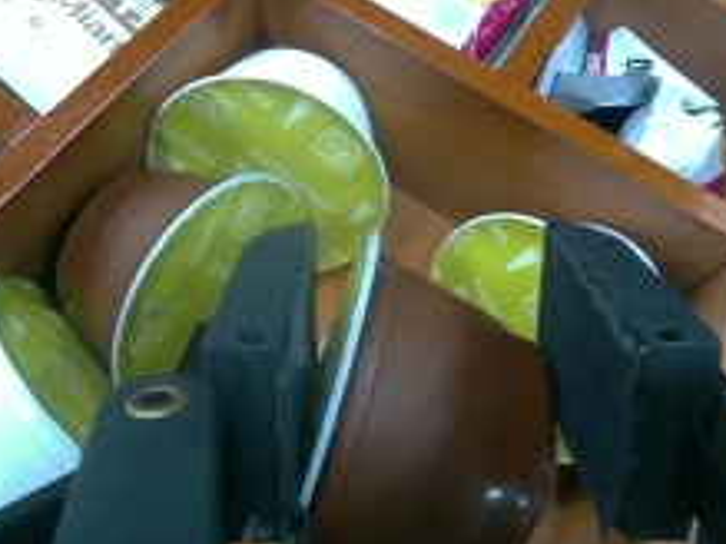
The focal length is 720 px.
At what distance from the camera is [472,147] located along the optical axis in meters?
0.162

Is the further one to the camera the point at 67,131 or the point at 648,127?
the point at 648,127

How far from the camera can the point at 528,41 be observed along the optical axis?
0.515ft

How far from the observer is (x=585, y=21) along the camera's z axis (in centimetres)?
19.0

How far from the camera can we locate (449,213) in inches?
7.38

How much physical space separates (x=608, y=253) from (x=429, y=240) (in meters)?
0.097

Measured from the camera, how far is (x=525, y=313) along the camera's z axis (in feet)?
0.491

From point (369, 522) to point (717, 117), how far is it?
14.4 cm

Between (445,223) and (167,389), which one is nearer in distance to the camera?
(167,389)

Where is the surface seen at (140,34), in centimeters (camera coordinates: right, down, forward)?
(-4.4, -4.7, 14.0)

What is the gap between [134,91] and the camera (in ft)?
0.450

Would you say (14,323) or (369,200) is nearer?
(14,323)

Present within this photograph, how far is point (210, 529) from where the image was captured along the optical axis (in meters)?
0.054

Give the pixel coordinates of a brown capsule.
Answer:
(439, 419)

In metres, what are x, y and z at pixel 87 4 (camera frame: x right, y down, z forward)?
(-0.060, -0.058, 0.154)

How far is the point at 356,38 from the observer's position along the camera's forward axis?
0.154m

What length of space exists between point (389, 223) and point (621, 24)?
0.269 feet

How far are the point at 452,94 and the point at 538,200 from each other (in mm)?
33
